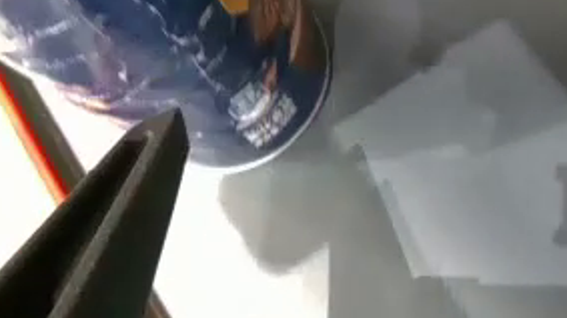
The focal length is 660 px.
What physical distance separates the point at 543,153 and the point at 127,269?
14.5cm

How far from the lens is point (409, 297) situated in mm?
196

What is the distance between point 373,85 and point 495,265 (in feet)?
0.234

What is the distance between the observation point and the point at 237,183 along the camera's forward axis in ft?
0.717

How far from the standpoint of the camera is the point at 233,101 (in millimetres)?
171

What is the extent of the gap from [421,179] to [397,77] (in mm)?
36

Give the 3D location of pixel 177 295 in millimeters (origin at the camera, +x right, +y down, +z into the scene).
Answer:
(-32, 42, 213)

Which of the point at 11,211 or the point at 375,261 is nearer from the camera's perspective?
the point at 375,261

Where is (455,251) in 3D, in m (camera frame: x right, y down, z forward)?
(0.053, 0.028, 0.196)

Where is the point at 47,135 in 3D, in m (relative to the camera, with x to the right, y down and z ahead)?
(-0.078, -0.008, 0.236)

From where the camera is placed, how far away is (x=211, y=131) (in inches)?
7.22

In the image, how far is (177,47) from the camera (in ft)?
0.461

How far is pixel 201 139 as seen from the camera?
0.620 feet

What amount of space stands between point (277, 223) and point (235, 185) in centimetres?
1.9

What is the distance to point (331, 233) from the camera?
0.679 ft

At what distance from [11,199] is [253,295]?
9.3 cm

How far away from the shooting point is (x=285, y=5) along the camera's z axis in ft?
0.570

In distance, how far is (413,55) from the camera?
217 millimetres

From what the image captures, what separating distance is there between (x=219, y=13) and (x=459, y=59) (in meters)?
0.102
